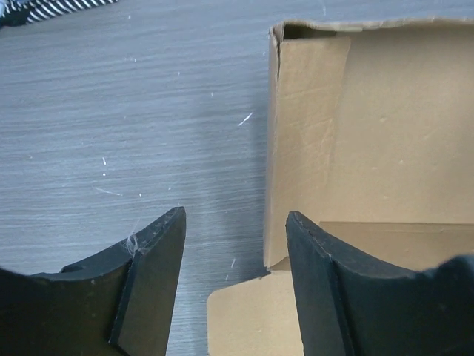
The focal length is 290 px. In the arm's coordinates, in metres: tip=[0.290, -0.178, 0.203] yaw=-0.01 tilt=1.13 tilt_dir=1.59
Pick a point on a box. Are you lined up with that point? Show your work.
Box: pixel (371, 119)
Where the gripper would land if lowered straight down: (243, 234)
Offset right in the picture ≈ 0.106 m
Offset up in the picture ≈ 0.084 m
Picture right, in the arm's axes = (cos(yaw), sin(yaw)) = (cos(-0.01), sin(-0.01)) = (1.000, -0.010)
Picture up, in the arm's axes = (-sin(yaw), cos(yaw)) = (0.010, 1.000)
Move = offset right * picture right + offset up * picture up = 0.106 * (1.000, -0.010) + 0.084 * (0.010, 1.000) = (0.107, 0.083) m
Goal = tip + move = (0.290, -0.178) + (0.107, 0.083) = (0.397, -0.095) m
Distance to move = sqrt(0.107^2 + 0.083^2) = 0.135 m
Lined up (within 0.02 m)? 0.135 >= 0.02, so no
